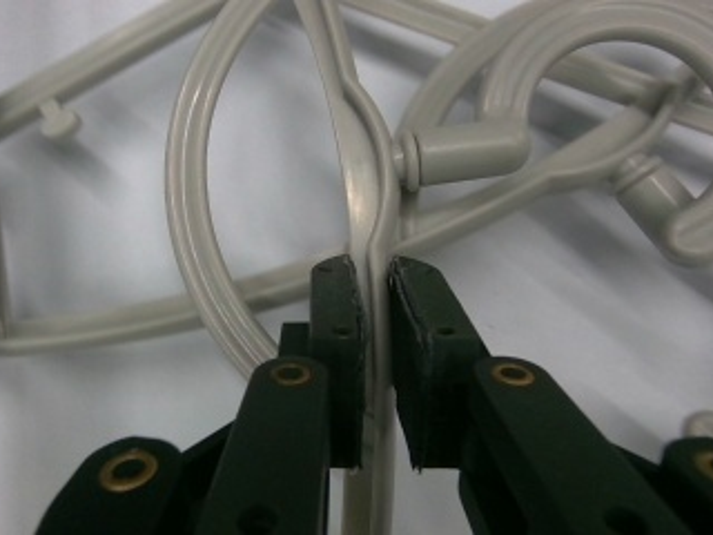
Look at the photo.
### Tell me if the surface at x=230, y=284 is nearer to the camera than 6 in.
yep

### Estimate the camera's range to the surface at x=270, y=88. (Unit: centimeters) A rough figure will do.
Approximately 15 cm.

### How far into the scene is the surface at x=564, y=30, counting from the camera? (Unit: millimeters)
I'd estimate 120 mm.

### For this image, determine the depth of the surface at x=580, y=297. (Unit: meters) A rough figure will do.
0.14 m or so.

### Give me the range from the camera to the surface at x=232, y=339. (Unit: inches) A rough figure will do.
Its depth is about 4 in.

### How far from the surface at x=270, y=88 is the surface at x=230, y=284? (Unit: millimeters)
Looks like 80 mm.

